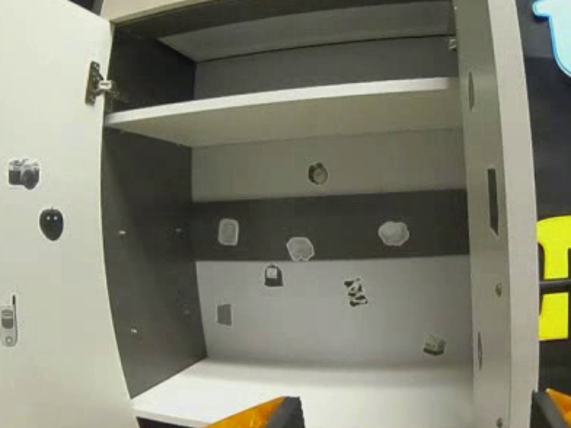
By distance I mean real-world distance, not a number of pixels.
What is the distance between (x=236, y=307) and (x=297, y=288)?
0.061 metres

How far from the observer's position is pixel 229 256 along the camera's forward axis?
40.9cm

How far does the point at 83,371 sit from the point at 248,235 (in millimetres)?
196

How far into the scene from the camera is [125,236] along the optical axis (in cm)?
32.9

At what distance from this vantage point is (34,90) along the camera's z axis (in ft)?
0.770

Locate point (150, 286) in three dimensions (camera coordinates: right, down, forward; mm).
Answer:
(-108, 63, 352)

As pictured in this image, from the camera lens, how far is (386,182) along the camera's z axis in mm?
368

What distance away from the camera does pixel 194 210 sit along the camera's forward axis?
1.373 feet

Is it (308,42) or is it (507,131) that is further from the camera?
(308,42)

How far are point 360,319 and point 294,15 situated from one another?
0.897 feet

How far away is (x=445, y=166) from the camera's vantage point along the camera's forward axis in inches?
13.86

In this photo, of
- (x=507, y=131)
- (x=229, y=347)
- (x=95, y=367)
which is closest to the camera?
(x=507, y=131)

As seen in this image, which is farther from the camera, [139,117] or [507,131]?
[139,117]

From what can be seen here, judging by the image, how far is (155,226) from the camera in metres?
0.365

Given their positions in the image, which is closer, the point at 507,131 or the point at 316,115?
the point at 507,131

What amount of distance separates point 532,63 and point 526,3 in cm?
9.2

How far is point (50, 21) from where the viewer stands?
0.237 metres

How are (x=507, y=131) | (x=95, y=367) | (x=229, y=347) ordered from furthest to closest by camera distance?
(x=229, y=347) → (x=95, y=367) → (x=507, y=131)

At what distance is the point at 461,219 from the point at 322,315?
0.147m

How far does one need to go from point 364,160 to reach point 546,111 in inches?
8.78

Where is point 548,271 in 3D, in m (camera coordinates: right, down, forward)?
(0.268, 0.072, 0.423)

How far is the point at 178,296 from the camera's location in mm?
387

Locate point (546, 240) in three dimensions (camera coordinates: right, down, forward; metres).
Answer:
(0.265, 0.035, 0.423)
